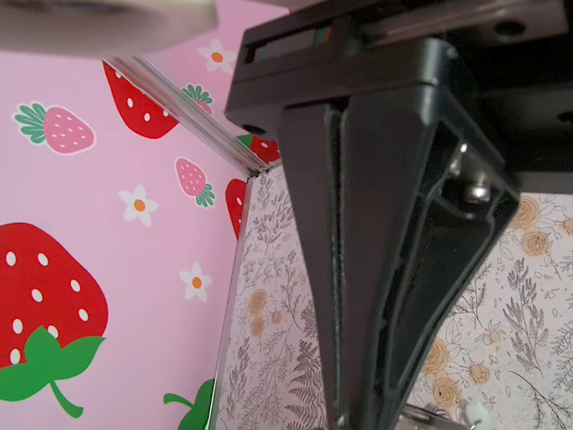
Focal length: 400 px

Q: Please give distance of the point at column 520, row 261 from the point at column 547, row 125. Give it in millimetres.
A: 372 mm
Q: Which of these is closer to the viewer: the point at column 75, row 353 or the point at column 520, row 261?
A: the point at column 520, row 261
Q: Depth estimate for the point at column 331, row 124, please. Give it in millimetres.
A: 93 mm
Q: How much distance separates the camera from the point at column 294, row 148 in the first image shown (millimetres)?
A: 102 mm
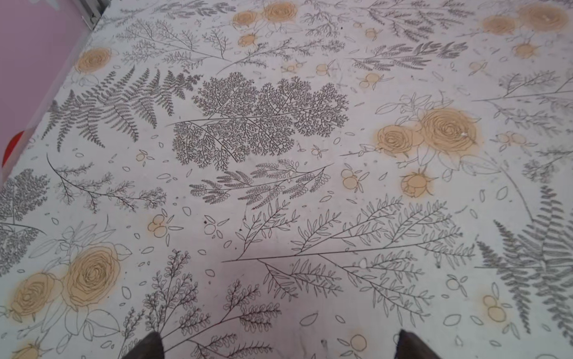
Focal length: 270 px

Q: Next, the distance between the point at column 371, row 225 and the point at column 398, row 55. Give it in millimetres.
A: 168 mm
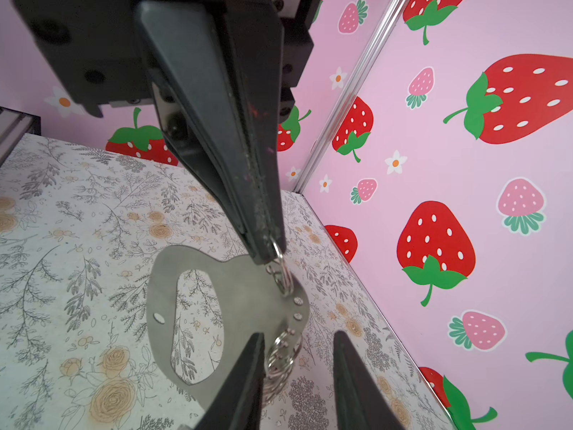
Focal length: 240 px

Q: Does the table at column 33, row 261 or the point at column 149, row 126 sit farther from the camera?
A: the point at column 149, row 126
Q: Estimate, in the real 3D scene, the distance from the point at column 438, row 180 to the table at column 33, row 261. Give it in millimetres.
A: 742 mm
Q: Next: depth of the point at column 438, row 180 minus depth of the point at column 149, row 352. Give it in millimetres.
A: 232 mm
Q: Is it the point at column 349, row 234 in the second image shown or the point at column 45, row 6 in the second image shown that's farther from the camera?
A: the point at column 45, row 6 in the second image shown
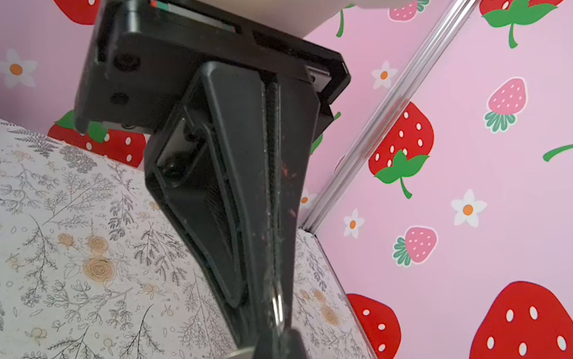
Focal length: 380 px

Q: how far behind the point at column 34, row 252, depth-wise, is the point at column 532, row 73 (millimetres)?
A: 205 mm
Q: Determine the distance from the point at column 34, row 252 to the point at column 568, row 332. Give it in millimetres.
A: 678 mm
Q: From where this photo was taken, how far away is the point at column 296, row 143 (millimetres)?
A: 131 mm
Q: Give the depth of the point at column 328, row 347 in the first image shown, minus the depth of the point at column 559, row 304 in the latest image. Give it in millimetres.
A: -448 mm
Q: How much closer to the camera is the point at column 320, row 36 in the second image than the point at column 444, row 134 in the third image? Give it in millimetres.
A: 265 mm
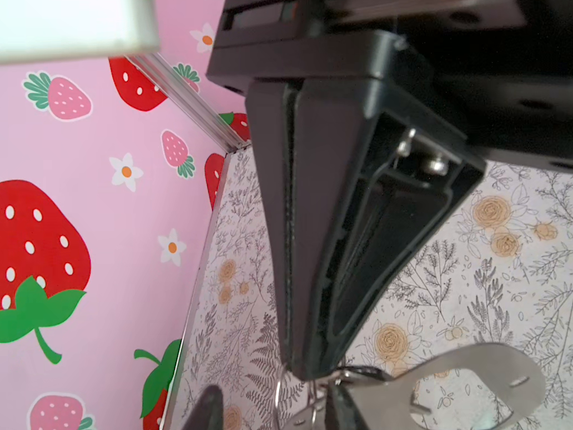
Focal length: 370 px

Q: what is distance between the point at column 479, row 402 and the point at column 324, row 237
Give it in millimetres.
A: 364 mm
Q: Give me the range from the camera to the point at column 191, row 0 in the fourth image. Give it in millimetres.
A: 126 mm
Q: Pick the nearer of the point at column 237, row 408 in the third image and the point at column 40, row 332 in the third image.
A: the point at column 237, row 408 in the third image
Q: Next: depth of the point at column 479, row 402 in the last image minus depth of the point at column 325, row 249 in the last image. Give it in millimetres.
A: 276 mm
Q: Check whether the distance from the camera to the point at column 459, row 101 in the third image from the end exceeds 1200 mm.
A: no
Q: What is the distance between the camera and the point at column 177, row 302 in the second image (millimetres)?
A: 165 mm
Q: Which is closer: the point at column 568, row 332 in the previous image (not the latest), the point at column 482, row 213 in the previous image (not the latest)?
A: the point at column 568, row 332 in the previous image (not the latest)
